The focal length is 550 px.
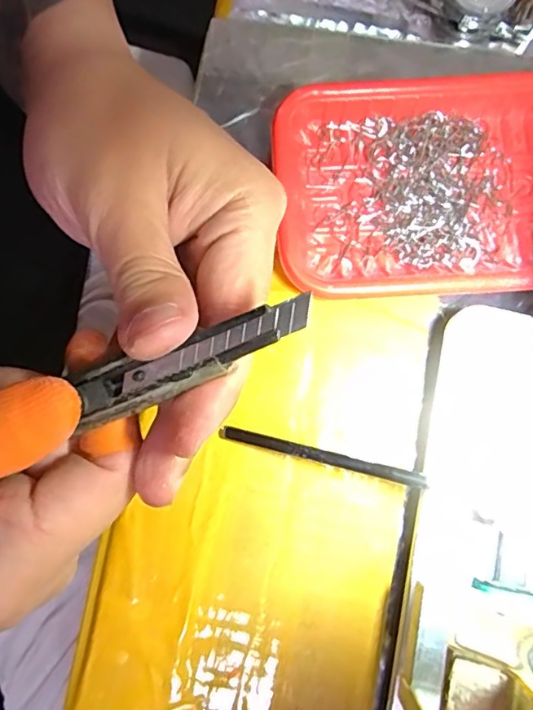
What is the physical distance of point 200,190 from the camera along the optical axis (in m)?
0.168

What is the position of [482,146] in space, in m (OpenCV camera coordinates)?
(0.110, -0.107, 0.265)

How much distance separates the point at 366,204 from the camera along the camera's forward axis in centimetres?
26.3

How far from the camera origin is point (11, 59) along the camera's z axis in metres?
0.210

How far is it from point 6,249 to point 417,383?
0.218m

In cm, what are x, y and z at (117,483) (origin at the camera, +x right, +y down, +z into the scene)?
(-4.3, 3.6, 16.8)

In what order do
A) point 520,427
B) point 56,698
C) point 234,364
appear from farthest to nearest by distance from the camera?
1. point 56,698
2. point 520,427
3. point 234,364

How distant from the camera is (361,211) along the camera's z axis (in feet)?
0.863

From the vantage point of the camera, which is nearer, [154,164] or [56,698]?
[154,164]

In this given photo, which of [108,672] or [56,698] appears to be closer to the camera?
[108,672]

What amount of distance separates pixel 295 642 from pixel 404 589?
0.172ft

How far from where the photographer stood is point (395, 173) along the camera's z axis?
10.35 inches

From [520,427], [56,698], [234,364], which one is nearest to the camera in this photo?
[234,364]

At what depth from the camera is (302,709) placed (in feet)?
0.802

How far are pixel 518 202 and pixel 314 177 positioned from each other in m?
0.104

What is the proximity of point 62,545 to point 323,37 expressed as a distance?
0.272m

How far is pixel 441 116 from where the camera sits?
0.863 ft

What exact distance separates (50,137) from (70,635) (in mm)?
303

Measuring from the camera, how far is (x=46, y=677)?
353 millimetres

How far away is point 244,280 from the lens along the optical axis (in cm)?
16.2

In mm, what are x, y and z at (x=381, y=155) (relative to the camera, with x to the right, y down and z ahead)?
(58, -101, 262)

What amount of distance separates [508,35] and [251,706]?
1.157ft

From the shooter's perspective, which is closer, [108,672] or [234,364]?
[234,364]
